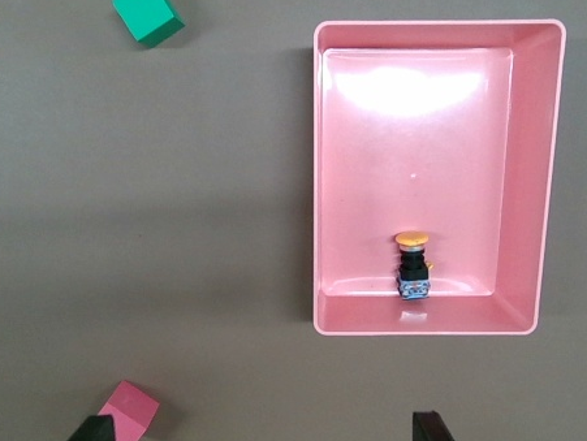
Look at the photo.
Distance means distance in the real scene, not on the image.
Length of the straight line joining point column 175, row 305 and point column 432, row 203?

13.8 inches or so.

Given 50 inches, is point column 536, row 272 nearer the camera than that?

yes

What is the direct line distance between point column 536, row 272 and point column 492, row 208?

Close to 4.3 inches.

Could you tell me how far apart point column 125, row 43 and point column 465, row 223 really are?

~18.0 inches

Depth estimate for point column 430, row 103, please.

Maybe 23.2 inches.

